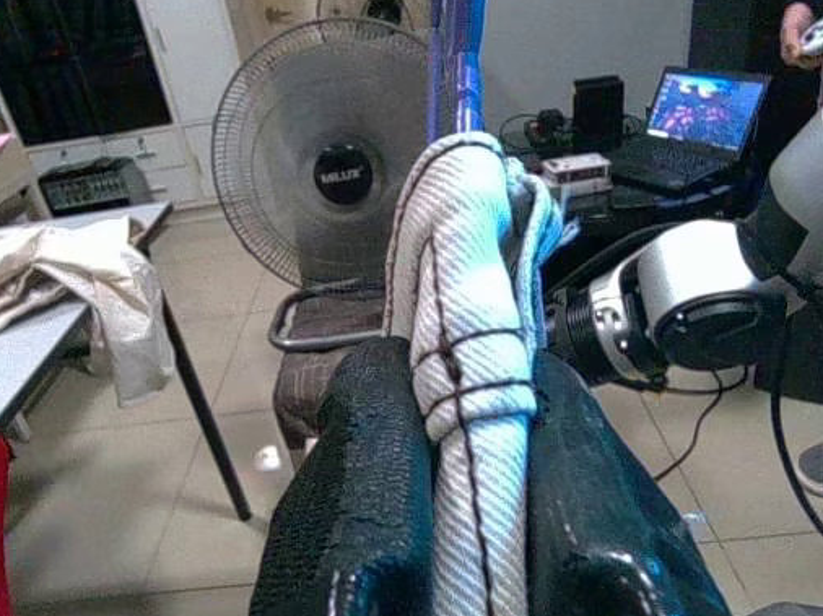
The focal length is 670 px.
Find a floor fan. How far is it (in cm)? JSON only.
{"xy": [337, 169], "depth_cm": 104.9}
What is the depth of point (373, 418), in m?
0.070
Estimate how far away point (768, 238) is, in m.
0.320
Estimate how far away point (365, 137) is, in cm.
104.6
